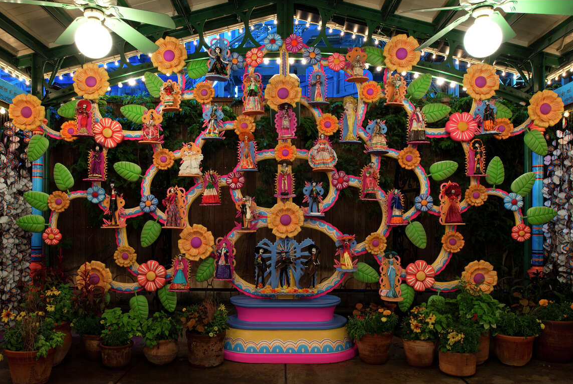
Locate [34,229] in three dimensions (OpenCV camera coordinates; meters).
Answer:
(-3.19, 0.47, 5.85)

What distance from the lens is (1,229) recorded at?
229 inches

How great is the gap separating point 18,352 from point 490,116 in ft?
19.3

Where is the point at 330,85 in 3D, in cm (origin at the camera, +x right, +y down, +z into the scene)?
(127, -306, 1327)

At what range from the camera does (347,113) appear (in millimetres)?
5736

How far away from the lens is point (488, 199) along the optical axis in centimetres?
664

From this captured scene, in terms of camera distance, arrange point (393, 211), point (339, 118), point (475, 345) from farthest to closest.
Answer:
point (339, 118) → point (393, 211) → point (475, 345)

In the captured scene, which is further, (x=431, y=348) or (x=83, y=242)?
(x=83, y=242)

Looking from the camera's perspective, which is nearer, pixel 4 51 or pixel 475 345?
pixel 475 345

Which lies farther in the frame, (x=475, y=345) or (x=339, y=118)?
(x=339, y=118)

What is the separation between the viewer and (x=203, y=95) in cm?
583

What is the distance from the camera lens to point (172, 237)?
6923 mm

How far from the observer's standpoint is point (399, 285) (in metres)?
5.68

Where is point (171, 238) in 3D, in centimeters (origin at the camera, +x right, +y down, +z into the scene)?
(-167, 68, 669)

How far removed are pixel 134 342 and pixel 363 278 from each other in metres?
2.98

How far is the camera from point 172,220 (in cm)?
578

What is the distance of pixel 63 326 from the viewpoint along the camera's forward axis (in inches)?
202

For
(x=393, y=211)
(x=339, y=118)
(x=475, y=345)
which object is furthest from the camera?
(x=339, y=118)

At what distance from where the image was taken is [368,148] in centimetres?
586

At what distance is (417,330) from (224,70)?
3779 millimetres

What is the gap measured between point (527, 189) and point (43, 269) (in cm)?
613

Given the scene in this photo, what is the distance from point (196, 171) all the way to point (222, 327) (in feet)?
6.37

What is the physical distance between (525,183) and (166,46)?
485 centimetres
